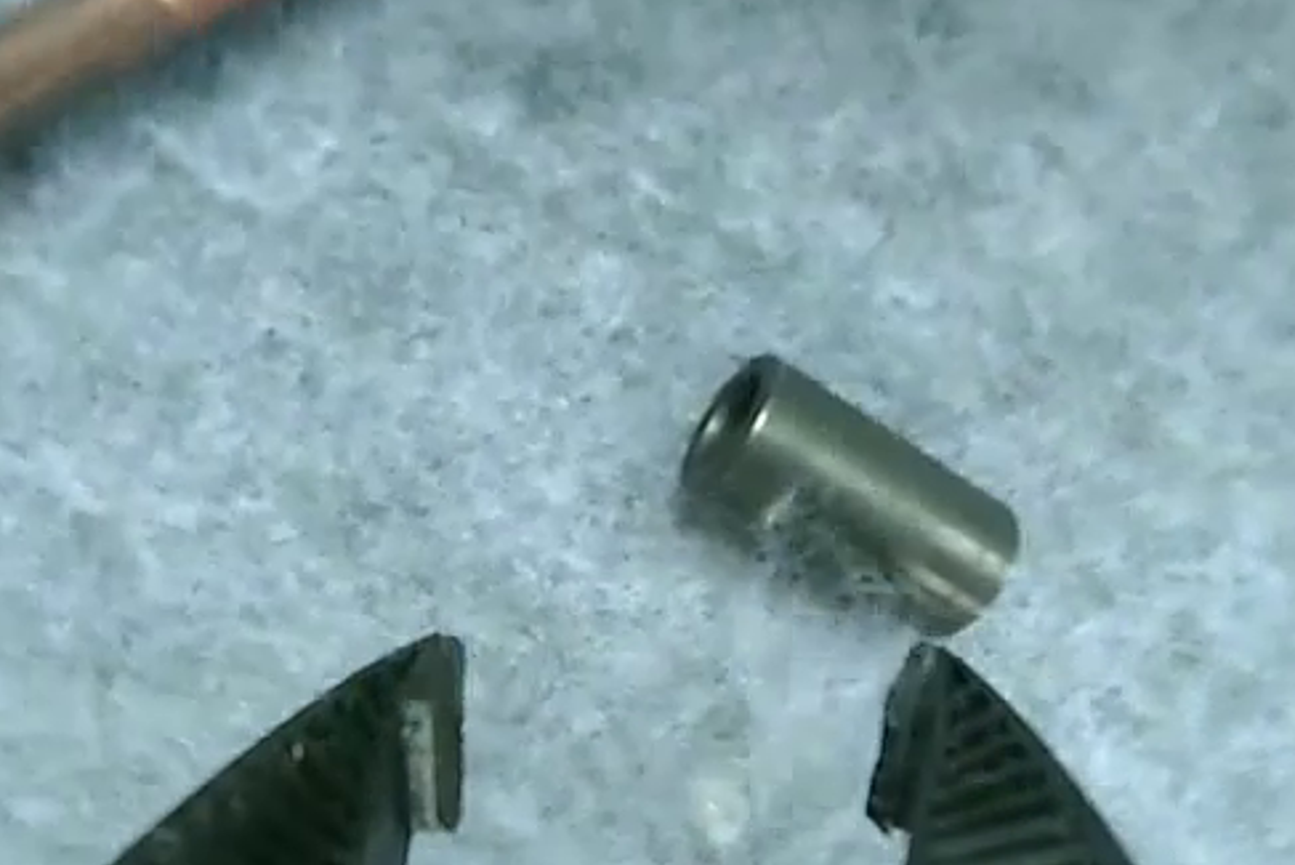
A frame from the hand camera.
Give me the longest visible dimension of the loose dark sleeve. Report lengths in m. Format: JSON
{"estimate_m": 0.038}
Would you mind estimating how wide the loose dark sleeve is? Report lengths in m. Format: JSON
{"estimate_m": 0.018}
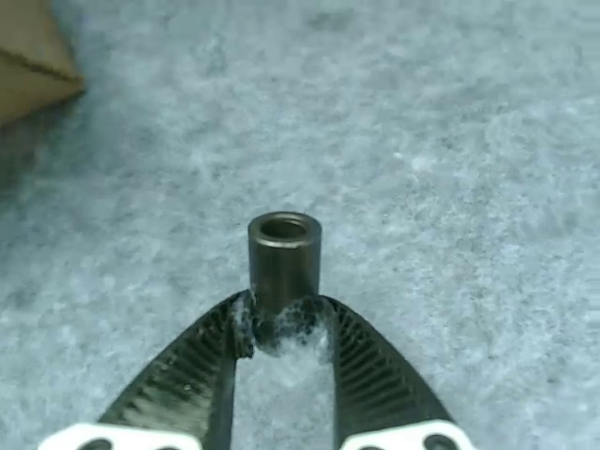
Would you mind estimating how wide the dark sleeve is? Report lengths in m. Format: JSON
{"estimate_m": 0.018}
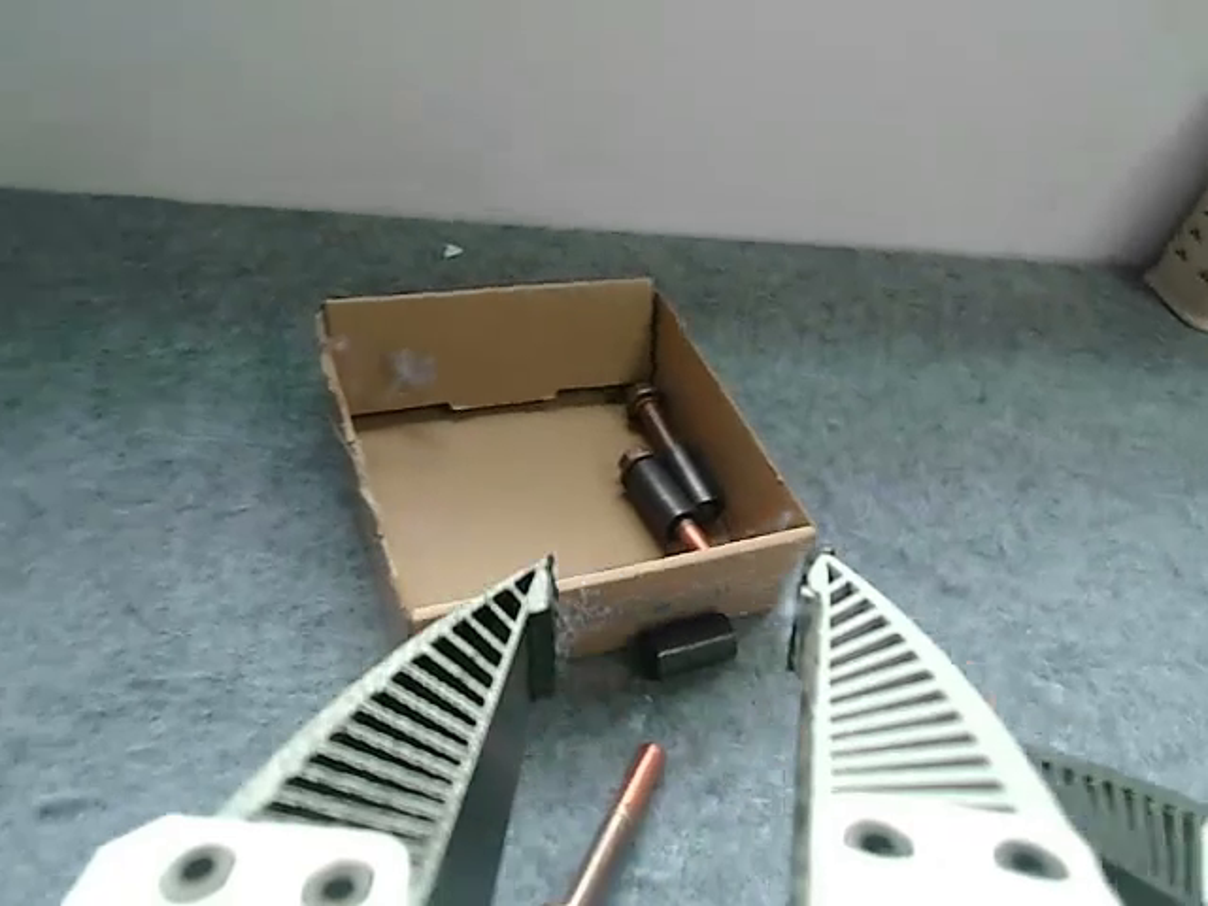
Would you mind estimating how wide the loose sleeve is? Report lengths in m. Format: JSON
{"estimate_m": 0.018}
